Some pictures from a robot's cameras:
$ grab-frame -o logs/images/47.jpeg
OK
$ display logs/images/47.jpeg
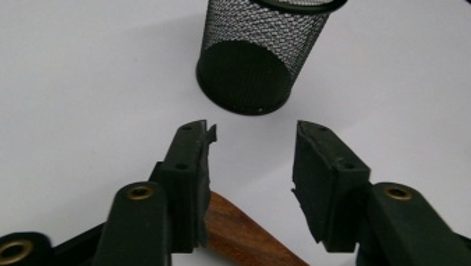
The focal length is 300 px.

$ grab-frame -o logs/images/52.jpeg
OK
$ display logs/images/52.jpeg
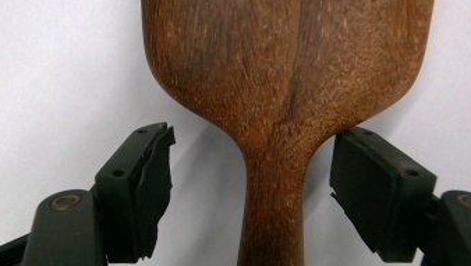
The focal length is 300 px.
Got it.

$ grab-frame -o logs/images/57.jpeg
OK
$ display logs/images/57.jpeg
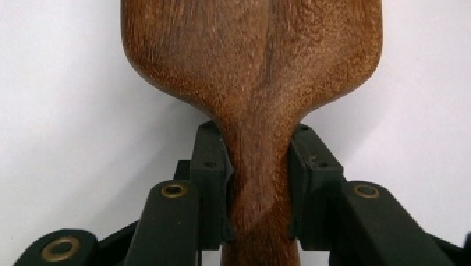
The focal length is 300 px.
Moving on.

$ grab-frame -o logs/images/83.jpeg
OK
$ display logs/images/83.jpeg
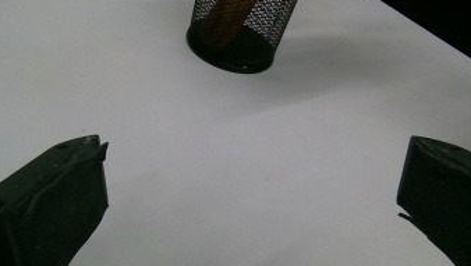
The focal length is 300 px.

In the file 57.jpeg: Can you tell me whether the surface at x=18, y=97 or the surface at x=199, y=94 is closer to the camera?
the surface at x=199, y=94

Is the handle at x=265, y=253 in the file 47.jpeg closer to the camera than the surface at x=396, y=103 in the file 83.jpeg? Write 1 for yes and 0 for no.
1

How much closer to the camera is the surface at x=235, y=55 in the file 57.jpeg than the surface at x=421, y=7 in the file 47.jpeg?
32.9 centimeters

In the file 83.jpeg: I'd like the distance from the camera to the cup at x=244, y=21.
23.1 centimeters

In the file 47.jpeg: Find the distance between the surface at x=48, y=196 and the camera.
17.5 centimeters

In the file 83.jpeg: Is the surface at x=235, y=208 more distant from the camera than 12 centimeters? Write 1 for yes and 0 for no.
1

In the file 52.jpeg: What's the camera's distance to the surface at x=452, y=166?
11.5 centimeters

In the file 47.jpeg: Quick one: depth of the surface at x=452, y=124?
28.8 centimeters

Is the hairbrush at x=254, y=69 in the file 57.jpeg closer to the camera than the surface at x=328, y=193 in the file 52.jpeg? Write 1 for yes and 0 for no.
1

